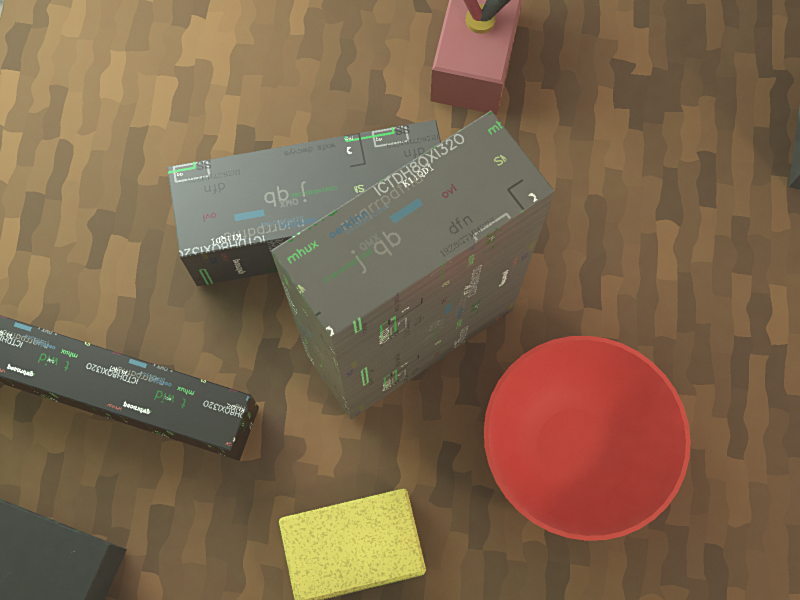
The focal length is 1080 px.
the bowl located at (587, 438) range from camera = 30.0 inches
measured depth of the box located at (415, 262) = 22.2 inches
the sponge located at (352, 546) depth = 28.3 inches
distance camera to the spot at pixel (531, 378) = 29.7 inches
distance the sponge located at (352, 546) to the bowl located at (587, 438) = 7.2 inches
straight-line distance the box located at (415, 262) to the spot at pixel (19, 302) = 14.6 inches
